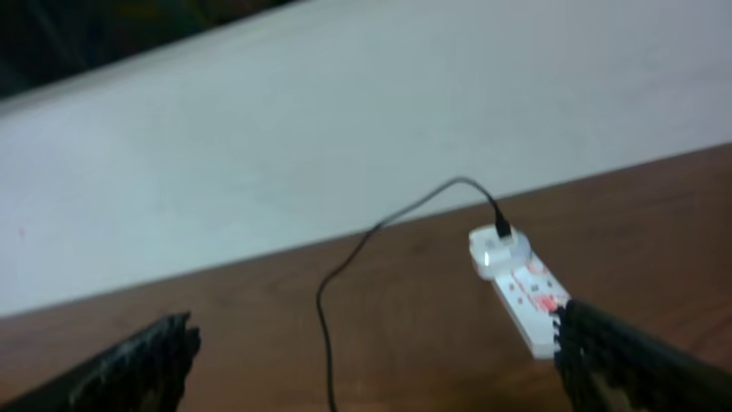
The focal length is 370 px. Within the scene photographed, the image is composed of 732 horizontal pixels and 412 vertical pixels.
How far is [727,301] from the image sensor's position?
14.51 inches

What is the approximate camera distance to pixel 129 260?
0.706m

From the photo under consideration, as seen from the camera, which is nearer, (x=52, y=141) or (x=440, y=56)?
(x=440, y=56)

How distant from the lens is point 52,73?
556 millimetres

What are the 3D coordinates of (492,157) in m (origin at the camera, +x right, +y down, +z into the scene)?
(0.216, -0.077, 0.614)

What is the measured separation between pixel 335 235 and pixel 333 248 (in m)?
0.044

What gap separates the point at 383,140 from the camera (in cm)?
59.9

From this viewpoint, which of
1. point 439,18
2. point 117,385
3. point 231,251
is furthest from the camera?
point 231,251

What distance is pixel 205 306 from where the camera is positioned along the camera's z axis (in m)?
0.604

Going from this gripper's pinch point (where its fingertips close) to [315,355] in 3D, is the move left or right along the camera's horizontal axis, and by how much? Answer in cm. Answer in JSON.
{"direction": "left", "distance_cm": 5.8}

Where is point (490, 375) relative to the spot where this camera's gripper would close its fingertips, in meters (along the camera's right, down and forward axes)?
(0.129, 0.138, 0.276)

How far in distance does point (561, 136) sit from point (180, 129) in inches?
24.08

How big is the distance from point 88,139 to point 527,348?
69.8 centimetres

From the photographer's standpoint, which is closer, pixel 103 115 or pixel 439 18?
pixel 439 18

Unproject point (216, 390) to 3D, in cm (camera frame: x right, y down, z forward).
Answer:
(-17.8, 22.8, 44.9)

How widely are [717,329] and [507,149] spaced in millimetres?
346

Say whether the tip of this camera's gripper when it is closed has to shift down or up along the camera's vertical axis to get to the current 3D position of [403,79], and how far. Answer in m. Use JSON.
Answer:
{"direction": "up", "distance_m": 0.220}

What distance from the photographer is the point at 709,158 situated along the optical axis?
0.572 metres

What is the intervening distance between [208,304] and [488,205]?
49.3cm

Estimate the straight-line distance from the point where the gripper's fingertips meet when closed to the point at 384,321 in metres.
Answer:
0.395

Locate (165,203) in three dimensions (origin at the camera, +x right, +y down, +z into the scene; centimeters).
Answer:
(-34.6, -0.1, 64.8)

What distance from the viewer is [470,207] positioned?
2.079 ft

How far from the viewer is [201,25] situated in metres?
0.525

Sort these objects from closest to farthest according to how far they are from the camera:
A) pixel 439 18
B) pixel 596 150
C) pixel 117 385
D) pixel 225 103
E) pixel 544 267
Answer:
pixel 117 385
pixel 544 267
pixel 439 18
pixel 225 103
pixel 596 150

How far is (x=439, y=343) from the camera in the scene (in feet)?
1.379

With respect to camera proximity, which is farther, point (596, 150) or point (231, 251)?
point (231, 251)

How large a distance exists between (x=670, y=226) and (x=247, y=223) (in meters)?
0.636
